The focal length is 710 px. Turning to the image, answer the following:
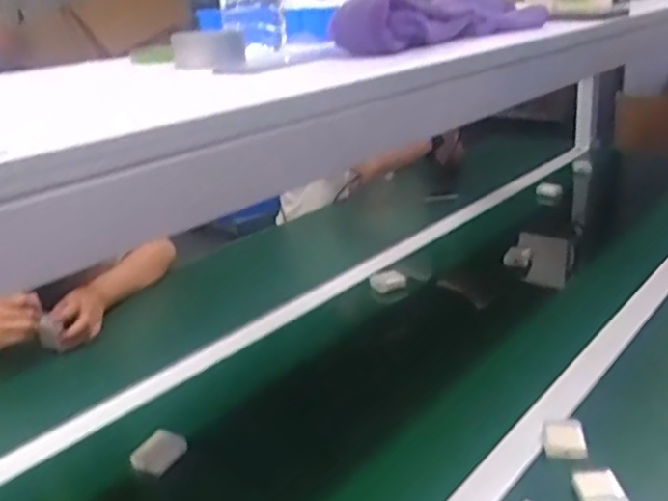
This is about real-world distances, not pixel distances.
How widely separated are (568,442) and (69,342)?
27.65 inches

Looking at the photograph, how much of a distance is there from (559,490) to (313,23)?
22.19 inches

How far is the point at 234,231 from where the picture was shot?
6.288 feet

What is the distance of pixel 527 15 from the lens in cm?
83.6

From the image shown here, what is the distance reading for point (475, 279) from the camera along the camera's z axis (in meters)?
1.72

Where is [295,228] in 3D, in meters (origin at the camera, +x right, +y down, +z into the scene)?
(-0.099, -0.058, 1.853)

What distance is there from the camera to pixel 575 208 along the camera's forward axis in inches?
83.59

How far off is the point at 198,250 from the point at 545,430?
1188 mm

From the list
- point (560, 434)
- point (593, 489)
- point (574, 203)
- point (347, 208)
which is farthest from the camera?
point (574, 203)

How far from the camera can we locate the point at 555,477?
701 mm

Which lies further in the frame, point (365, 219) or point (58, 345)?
point (365, 219)

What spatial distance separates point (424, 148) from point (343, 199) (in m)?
0.27

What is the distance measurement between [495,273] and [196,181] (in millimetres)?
803

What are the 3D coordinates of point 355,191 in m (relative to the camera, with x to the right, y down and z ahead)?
(0.055, -0.148, 1.780)

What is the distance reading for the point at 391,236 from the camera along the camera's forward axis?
1.86 meters

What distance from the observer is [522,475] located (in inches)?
28.29

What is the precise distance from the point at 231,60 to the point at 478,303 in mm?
1216

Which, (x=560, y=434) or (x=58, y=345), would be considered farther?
(x=58, y=345)

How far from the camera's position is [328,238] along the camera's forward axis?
1.86 meters

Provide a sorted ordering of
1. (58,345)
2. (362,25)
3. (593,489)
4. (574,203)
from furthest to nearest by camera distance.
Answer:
(574,203)
(58,345)
(593,489)
(362,25)

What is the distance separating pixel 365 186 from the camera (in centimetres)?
177.0

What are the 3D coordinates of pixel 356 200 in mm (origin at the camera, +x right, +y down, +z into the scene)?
(58, -128, 1806)

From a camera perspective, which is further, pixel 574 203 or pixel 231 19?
pixel 574 203
